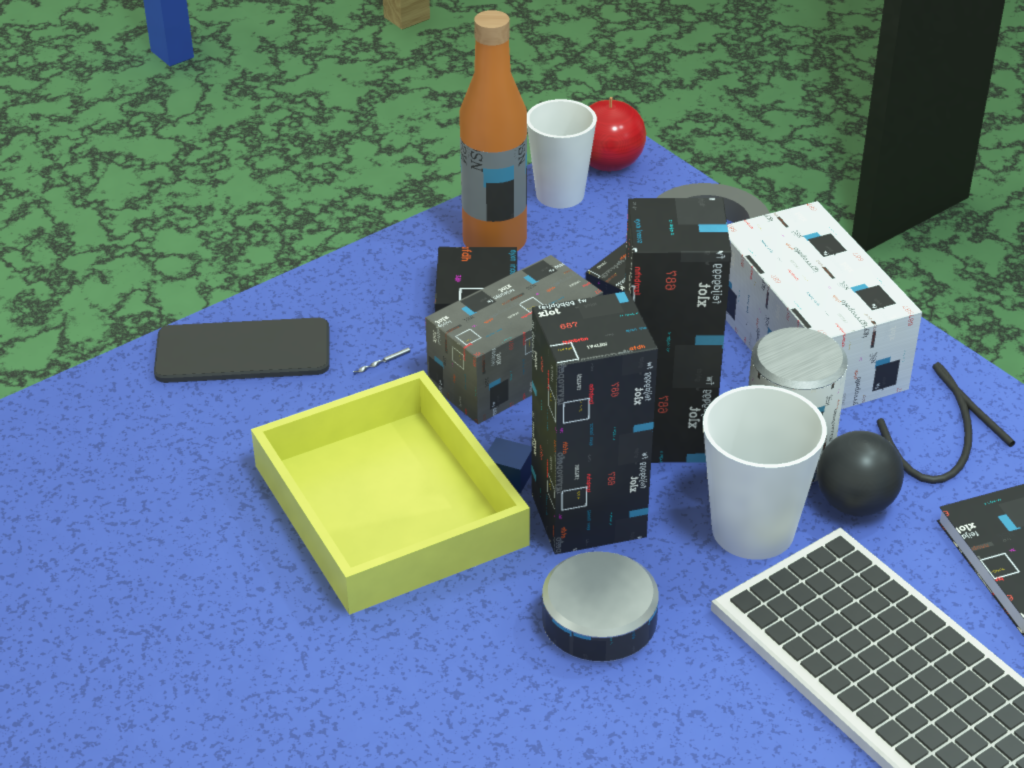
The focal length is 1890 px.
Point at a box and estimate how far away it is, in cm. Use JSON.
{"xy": [592, 420], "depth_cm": 137.0}
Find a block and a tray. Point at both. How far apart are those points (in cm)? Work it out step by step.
Block: pixel (512, 461), depth ≈ 149.4 cm
Tray: pixel (390, 490), depth ≈ 150.3 cm
Gap in the image plane ≈ 10.0 cm
Depth gap = 150.3 - 149.4 = 0.9 cm
Total distance = sqrt(gap in the image plane^2 + depth gap^2) = sqrt(10.0^2 + 0.9^2) = 10.0 cm
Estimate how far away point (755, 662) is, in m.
1.369
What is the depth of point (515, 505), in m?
1.439
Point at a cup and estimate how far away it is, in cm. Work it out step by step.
Pixel: (560, 150)
Edge pixels: (561, 99), (561, 207)
Span in the image = 207 - 99 = 108 px
Actual span ≈ 10.2 cm
Depth = focal length * actual span / span in the image = 1890 * 10.2 / 108 = 178.5 cm
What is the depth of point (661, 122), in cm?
341.4
